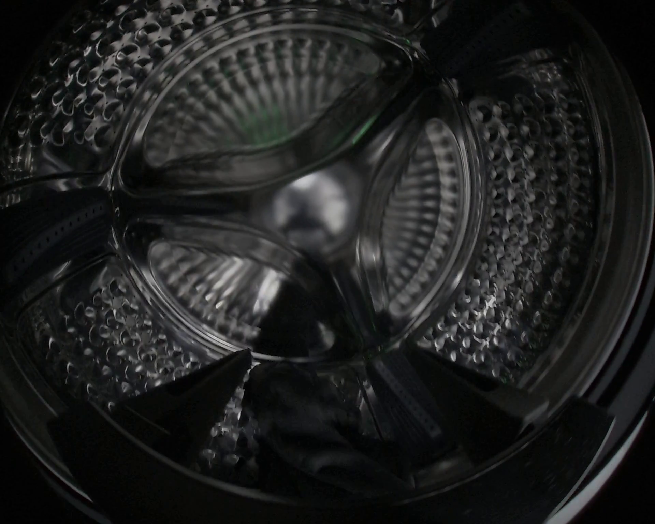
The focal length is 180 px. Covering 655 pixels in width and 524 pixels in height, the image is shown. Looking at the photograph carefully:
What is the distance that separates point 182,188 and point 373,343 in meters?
0.333

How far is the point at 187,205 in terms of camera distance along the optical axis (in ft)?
0.496

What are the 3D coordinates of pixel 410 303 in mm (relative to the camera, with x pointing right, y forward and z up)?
(134, 267, -69)

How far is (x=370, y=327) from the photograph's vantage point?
0.255 m

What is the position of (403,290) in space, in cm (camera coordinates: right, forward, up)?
(11.2, 25.0, -4.4)

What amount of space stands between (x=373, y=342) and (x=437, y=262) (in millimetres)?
162

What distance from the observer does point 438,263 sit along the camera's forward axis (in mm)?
243

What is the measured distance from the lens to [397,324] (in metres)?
0.276

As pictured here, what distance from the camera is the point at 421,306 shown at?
10.55 inches

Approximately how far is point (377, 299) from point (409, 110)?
23.3 centimetres

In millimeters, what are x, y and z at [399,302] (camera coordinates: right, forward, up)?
(111, 258, -64)

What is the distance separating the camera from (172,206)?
151 mm

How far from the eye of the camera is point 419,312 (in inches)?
10.66

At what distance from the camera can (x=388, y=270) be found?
0.708 ft

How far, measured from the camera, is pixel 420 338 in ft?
0.842
